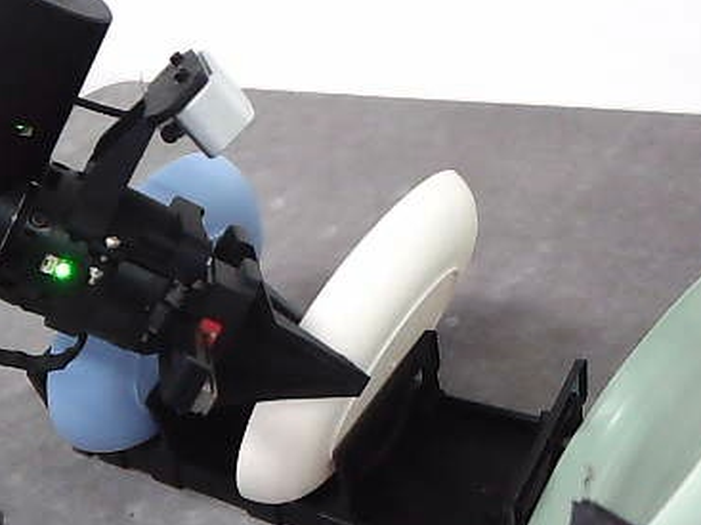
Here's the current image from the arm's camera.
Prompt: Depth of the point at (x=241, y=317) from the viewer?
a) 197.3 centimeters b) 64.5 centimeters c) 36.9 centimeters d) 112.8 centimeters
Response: c

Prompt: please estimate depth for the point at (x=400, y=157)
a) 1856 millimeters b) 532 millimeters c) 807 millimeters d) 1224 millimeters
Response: c

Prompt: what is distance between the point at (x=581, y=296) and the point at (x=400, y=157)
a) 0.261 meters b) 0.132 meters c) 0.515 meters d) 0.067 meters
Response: a

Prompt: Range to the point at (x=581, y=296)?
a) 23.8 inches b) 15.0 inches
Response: a

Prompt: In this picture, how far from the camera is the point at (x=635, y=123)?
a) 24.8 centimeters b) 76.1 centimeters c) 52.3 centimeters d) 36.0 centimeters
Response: b

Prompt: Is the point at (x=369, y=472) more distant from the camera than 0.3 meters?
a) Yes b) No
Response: a

